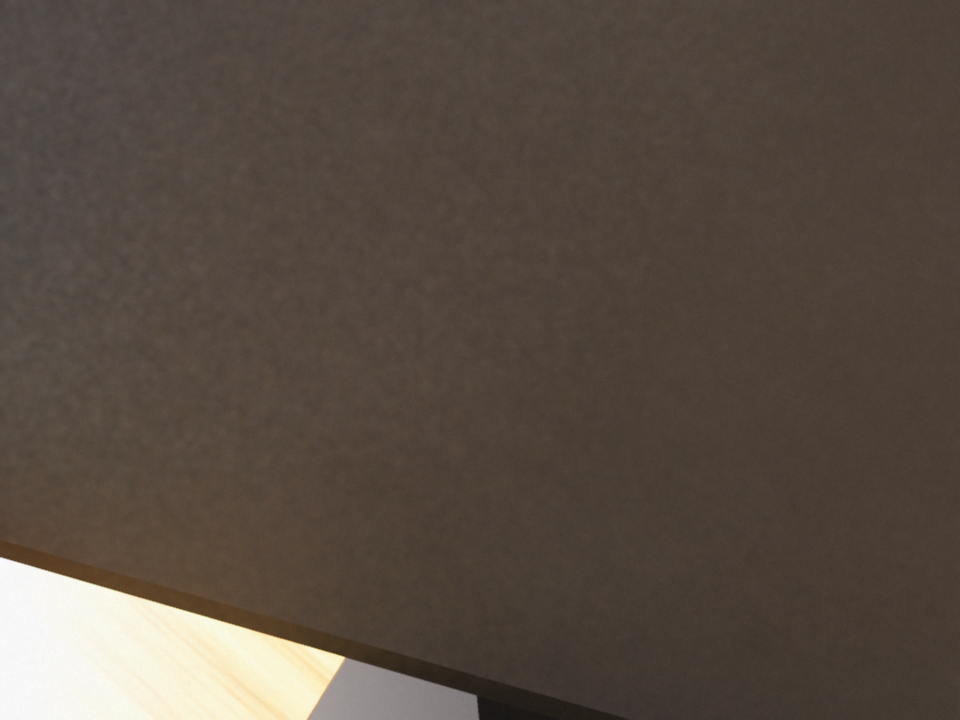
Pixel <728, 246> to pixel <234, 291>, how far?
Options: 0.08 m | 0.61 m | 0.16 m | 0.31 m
0.16 m
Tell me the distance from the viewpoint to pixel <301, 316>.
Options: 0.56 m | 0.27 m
0.56 m
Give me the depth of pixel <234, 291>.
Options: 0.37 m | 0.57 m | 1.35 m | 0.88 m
0.57 m
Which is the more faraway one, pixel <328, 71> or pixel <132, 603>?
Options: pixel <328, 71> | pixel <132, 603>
pixel <132, 603>
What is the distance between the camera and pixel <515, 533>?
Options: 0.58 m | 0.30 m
0.58 m
